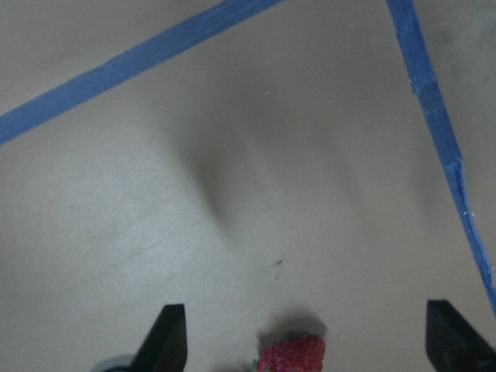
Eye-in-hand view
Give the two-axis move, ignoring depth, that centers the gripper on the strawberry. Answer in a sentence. Correction is 0 mm to the left and 31 mm down.
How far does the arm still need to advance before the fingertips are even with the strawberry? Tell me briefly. Estimated 20 mm.
